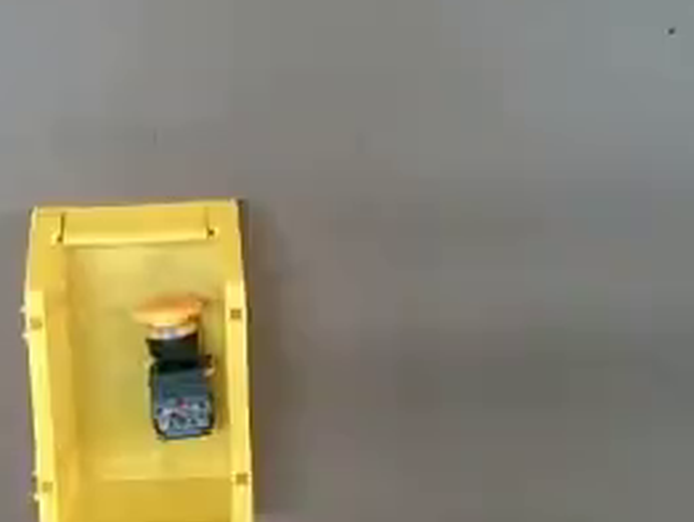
Give me the range from the camera to pixel (396, 263).
=> 24.1 inches from the camera.
what's the real distance pixel (139, 245) to pixel (462, 25)
=> approx 8.7 inches
What's the distance from my viewpoint to pixel (305, 239)?
=> The depth is 23.7 inches.
Pixel (305, 329) — depth?
=> I'd estimate 24.0 inches.
how far away is pixel (388, 279) from the camera in this shot
=> Estimated at 24.1 inches.
Estimate how far from the lens pixel (139, 245) is.
=> It's 23.1 inches away.
